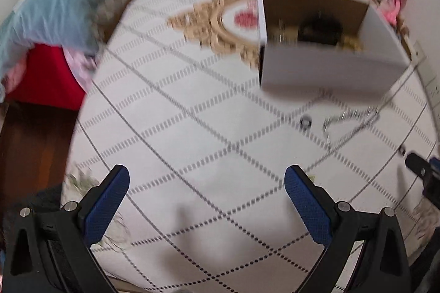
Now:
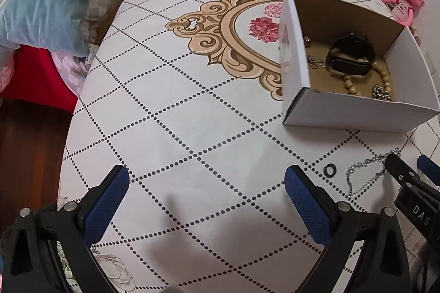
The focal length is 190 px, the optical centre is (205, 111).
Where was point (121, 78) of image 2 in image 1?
[126, 65]
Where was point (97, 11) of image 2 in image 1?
[105, 15]
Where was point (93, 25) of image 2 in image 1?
[102, 28]
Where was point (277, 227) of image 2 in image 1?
[261, 172]
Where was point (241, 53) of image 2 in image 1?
[226, 37]
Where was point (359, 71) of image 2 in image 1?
[326, 41]
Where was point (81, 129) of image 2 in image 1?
[93, 104]
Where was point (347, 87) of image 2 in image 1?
hidden
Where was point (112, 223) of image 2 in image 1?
hidden
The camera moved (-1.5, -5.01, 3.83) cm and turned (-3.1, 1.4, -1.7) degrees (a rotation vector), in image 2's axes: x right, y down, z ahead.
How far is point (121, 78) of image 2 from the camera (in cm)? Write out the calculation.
Same point in image 1: (126, 65)
Lens distortion: too large to triangulate
Depth ≈ 22.0 cm
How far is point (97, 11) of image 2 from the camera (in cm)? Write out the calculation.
Same point in image 1: (105, 15)
Lens distortion: too large to triangulate
Depth ≈ 36.1 cm
